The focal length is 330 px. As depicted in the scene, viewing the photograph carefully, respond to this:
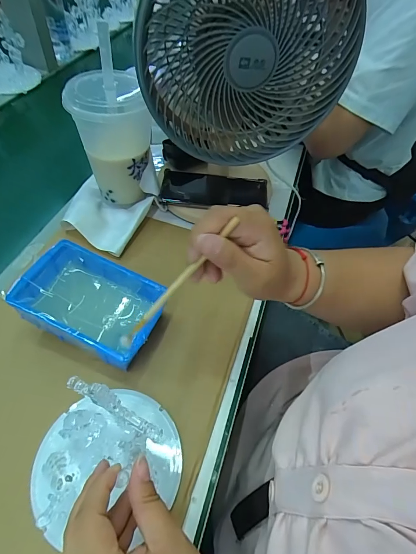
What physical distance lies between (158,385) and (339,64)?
38.6 centimetres

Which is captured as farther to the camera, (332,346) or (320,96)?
(332,346)

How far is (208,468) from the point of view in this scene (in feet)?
1.05

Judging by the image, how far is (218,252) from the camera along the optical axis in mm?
241

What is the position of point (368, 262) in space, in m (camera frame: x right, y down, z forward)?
(0.164, -0.016, 0.344)

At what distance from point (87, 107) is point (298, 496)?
0.43 meters

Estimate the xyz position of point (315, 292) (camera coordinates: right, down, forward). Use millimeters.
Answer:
(103, 15, 322)

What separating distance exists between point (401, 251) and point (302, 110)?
191 millimetres

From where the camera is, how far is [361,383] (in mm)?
224

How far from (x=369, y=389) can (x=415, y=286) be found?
142 mm

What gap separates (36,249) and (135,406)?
0.28m

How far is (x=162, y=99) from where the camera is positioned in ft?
1.28

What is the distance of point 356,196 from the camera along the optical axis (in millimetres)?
779

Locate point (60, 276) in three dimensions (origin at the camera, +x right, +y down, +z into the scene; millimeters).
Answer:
(-159, -1, 355)

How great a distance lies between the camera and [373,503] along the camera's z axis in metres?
0.18

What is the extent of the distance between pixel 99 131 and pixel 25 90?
0.50 m

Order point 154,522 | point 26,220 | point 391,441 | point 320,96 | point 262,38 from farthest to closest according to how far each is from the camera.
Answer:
point 26,220 → point 320,96 → point 262,38 → point 154,522 → point 391,441

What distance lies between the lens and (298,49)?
32.6cm

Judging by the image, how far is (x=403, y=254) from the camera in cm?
35.7

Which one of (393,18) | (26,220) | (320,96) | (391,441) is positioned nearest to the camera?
(391,441)

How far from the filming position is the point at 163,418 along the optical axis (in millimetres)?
333

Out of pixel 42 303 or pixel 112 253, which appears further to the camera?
pixel 112 253

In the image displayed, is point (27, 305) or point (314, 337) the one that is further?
point (314, 337)
